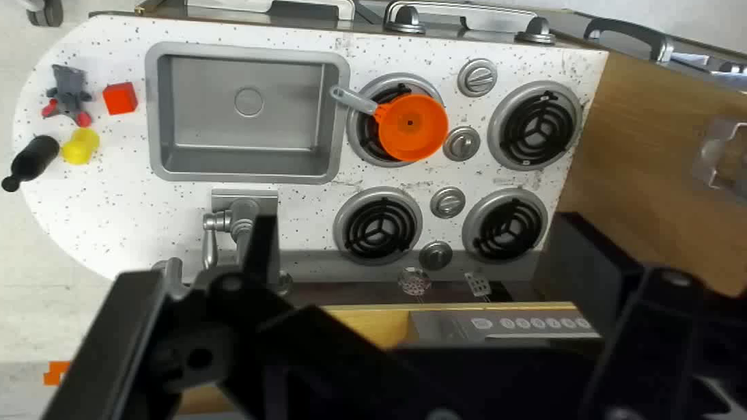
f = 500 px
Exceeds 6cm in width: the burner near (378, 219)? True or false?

true

